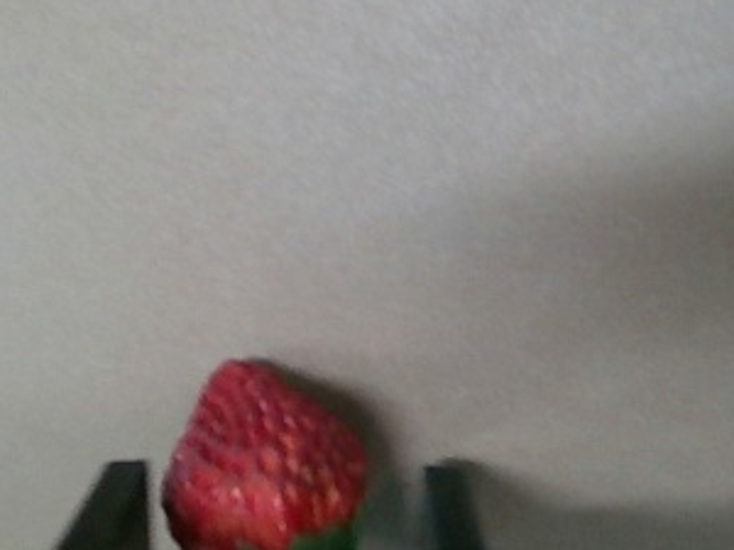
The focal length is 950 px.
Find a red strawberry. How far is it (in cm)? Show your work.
Location: (265, 480)
Edges: (174, 451), (354, 534)
Size in pixels = sqrt((354 - 174)^2 + (534 - 451)^2) = 198 px
Physical size ≈ 3.3 cm
Distance = focal length * physical size / size in pixels = 950 * 3.3 / 198 = 15.8 cm
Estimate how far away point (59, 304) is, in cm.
18.7
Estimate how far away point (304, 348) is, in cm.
16.8
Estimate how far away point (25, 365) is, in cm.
19.1
